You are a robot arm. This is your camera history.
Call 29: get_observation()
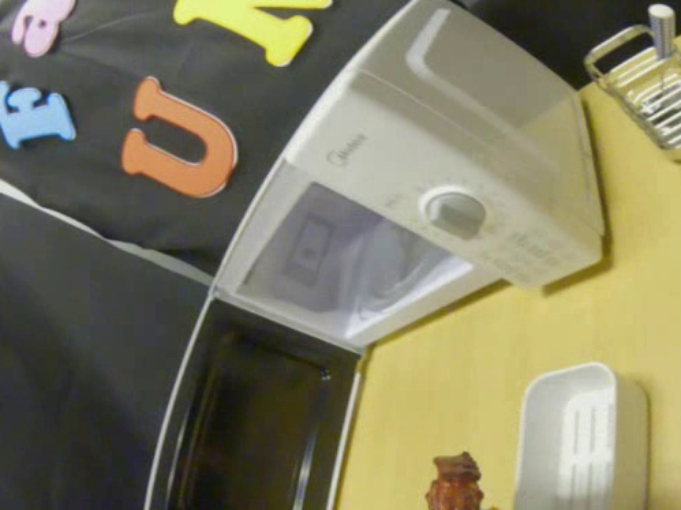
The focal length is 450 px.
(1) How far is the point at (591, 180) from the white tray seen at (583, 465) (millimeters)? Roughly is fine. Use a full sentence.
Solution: The distance of the point at (591, 180) from the white tray seen at (583, 465) is about 240 millimeters.
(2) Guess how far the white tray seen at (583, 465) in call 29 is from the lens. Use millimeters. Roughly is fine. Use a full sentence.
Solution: The z-distance from the camera to the white tray seen at (583, 465) in call 29 is 197 millimeters.
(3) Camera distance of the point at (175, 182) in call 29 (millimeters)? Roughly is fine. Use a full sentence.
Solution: Along the camera's viewing axis, the point at (175, 182) in call 29 is 997 millimeters out.
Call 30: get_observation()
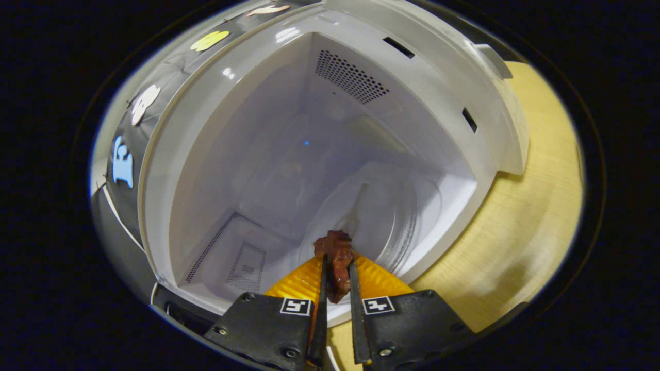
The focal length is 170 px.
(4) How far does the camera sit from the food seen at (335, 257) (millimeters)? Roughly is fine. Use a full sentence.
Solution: Looking through the camera, the food seen at (335, 257) is about 124 millimeters away.
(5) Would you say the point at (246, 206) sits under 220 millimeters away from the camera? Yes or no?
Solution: no
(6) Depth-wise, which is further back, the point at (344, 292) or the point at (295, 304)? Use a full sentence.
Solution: Looking at the point at (344, 292) and the point at (295, 304), the one further back is the point at (344, 292).
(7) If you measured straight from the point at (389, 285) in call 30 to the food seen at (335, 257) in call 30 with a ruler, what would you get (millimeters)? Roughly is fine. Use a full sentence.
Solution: The vector from the point at (389, 285) in call 30 to the food seen at (335, 257) in call 30 has a length of 53 millimeters.
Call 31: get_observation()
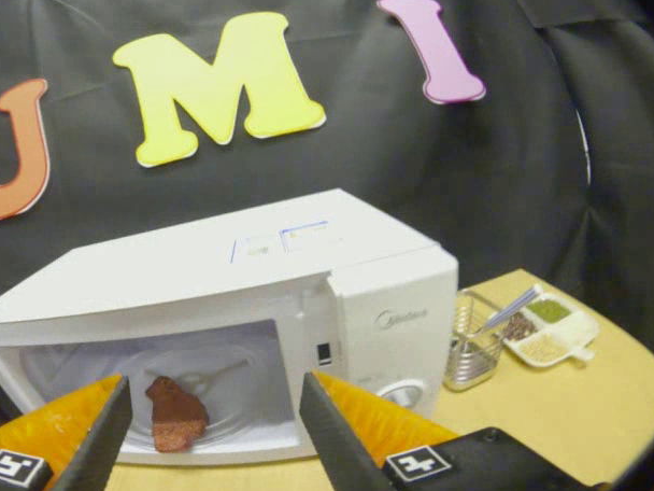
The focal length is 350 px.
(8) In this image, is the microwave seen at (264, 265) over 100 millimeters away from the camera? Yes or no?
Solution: yes
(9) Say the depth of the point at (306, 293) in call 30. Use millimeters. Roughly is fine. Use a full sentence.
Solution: The depth of the point at (306, 293) in call 30 is 78 millimeters.
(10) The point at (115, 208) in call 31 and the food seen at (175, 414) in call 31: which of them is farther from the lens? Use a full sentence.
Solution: Of the point at (115, 208) in call 31 and the food seen at (175, 414) in call 31, the one sitting further away is the point at (115, 208) in call 31.
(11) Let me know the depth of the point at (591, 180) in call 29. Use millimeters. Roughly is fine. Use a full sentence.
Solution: The depth of the point at (591, 180) in call 29 is 296 millimeters.
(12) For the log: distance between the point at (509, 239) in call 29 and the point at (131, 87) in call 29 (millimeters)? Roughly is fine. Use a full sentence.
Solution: The actual distance between the point at (509, 239) in call 29 and the point at (131, 87) in call 29 is close to 849 millimeters.
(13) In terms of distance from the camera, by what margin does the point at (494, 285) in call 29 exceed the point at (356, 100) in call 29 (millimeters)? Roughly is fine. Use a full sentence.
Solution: Along the optical axis, the point at (494, 285) in call 29 is offset behind the point at (356, 100) in call 29 by 174 millimeters.
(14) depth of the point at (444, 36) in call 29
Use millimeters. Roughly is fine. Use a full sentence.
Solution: The point at (444, 36) in call 29 appears at a camera distance of 300 millimeters.
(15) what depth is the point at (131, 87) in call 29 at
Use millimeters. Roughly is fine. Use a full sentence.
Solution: The camera sees the point at (131, 87) in call 29 at a depth of 773 millimeters.
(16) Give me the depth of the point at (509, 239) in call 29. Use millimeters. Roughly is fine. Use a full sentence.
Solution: The point at (509, 239) in call 29 has a depth from the camera of 283 millimeters.
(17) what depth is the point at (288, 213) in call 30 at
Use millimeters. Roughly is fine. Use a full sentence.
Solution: By my estimate, the point at (288, 213) in call 30 is 387 millimeters from the camera.
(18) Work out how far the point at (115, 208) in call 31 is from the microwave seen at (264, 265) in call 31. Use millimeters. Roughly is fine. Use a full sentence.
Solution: The vector from the point at (115, 208) in call 31 to the microwave seen at (264, 265) in call 31 has a length of 459 millimeters.
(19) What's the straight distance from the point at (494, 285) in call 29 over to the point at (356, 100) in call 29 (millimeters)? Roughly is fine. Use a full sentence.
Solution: A string stretched from the point at (494, 285) in call 29 to the point at (356, 100) in call 29 would measure 262 millimeters.
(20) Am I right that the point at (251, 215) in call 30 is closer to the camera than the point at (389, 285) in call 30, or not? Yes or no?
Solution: no
